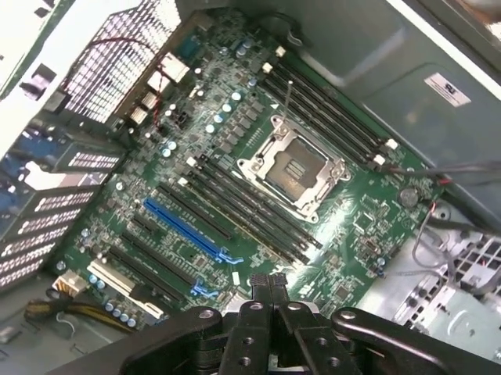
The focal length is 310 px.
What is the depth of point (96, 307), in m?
0.302
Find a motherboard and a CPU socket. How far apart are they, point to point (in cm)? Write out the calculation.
Motherboard: pixel (249, 175), depth: about 31.4 cm
CPU socket: pixel (293, 168), depth: about 31.6 cm
Offset across the image: about 4.5 cm
Depth offset = 31.6 - 31.4 = 0.2 cm
Distance = sqrt(offset across the image^2 + depth offset^2) = sqrt(4.5^2 + 0.2^2) = 4.5 cm
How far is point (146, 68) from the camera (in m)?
0.267
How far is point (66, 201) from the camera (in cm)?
24.9
